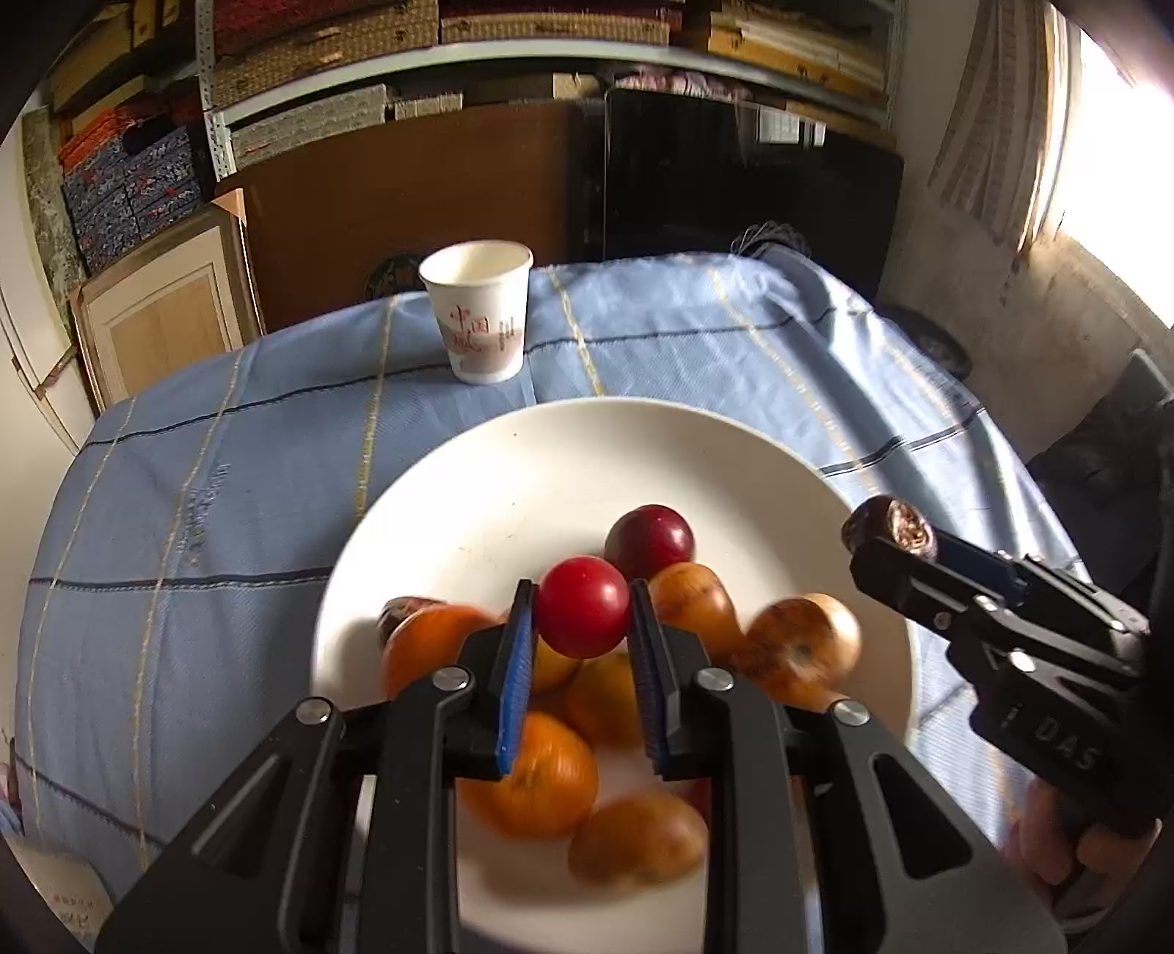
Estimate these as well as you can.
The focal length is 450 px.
1. What's the actual width across the red fruit? (in cm) Answer in JSON.
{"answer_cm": 2.4}
2. Find the depth of the paper cup. (in cm) Answer in JSON.
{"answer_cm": 26.3}
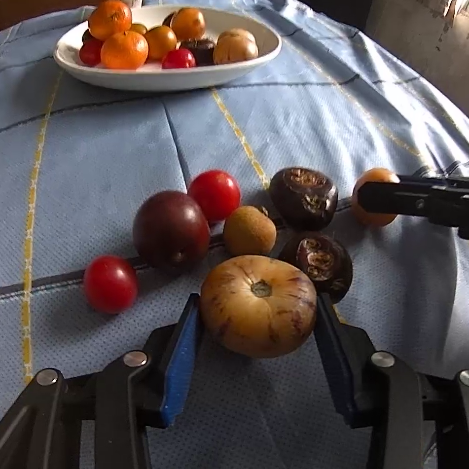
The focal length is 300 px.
3. What's the actual width across the dark plum? (in cm) Answer in JSON.
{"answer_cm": 3.5}
4. Find the depth of the wrinkled dark fruit at (317,261). (in cm) Answer in JSON.
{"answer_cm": 14.7}
